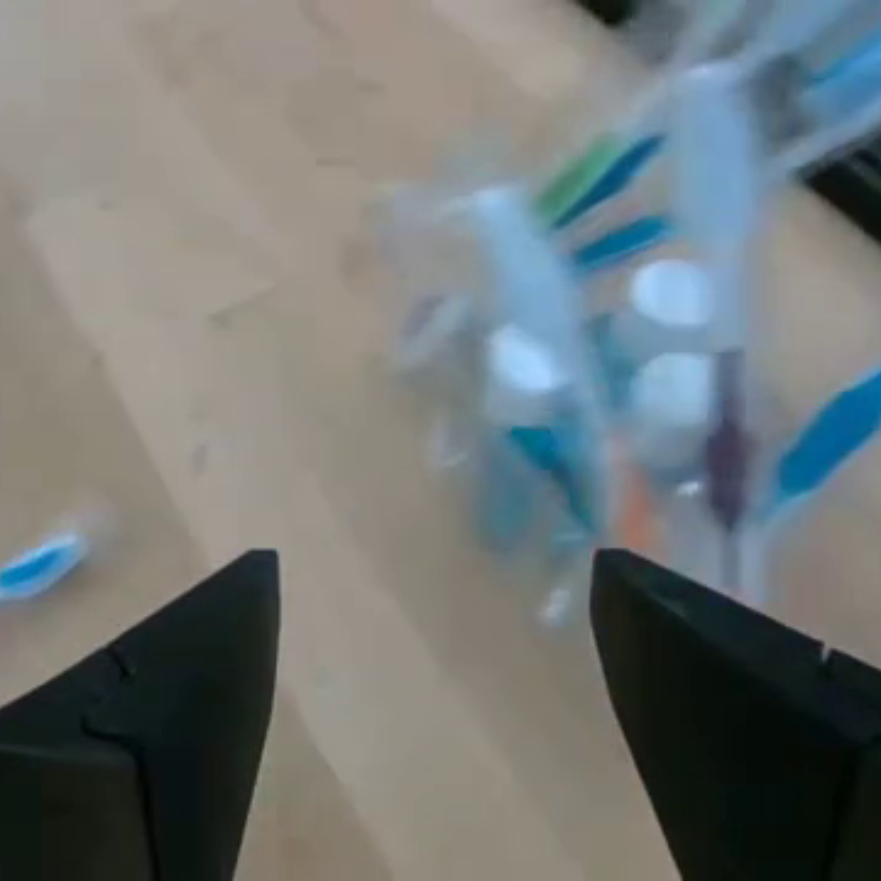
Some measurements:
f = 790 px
(1) How far away does the white cap @ [674, 387] sit from the point where this was shot? In centimetres, please. Number only.
Solution: 18.9
(2) How much is the width of the white cap @ [674, 387]? In centimetres, please. Number only.
Solution: 1.8
(3) The white cap @ [674, 387], length end to end? In centimetres, please. Number only.
Solution: 2.8
